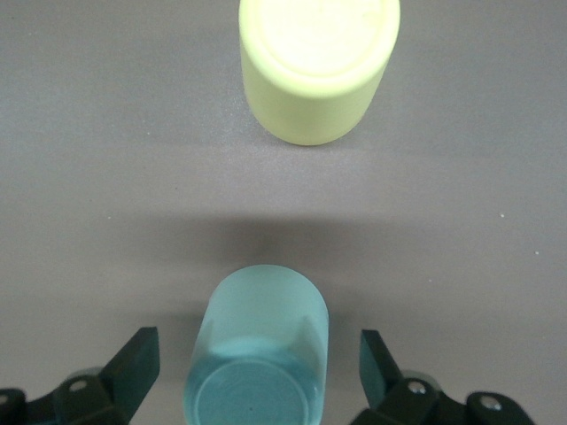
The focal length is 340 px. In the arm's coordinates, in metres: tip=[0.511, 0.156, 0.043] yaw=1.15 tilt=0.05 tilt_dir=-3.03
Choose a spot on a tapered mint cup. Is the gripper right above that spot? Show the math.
Tapered mint cup: at (259, 349)
Where the gripper would land: (263, 338)
Gap right in the picture ~ 0.001 m
Gap up in the picture ~ 0.010 m, ignoring height (the point only appears below the landing spot because of the viewpoint)
Picture right, in the arm's axes = (cos(yaw), sin(yaw)) = (cos(1.15), sin(1.15)) = (0.408, 0.913)
Picture up, in the arm's axes = (-sin(yaw), cos(yaw)) = (-0.913, 0.408)
Move = gap right * picture right + gap up * picture up = 0.001 * (0.408, 0.913) + 0.010 * (-0.913, 0.408) = (-0.009, 0.005) m
Goal = tip + move = (0.511, 0.156) + (-0.009, 0.005) = (0.502, 0.161) m
Distance to move = sqrt((-0.009)**2 + 0.005**2) = 0.010 m
Lined up (within 0.02 m)? 0.010 < 0.02, so yes
